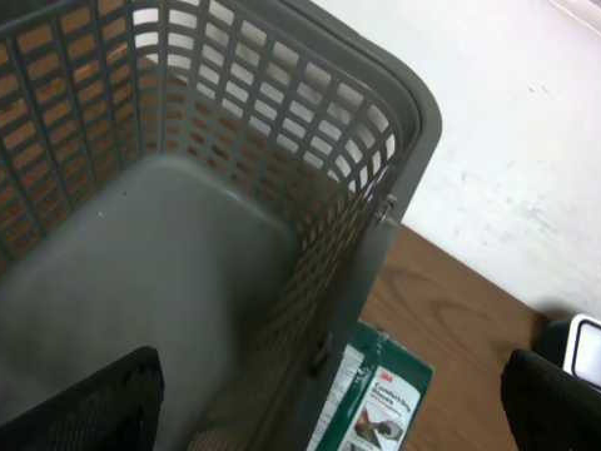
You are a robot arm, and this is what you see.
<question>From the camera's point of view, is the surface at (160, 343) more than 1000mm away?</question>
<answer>no</answer>
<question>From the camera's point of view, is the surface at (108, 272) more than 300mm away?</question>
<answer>yes</answer>
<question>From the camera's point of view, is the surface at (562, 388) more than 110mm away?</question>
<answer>no</answer>
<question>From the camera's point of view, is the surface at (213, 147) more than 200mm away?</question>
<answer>yes</answer>
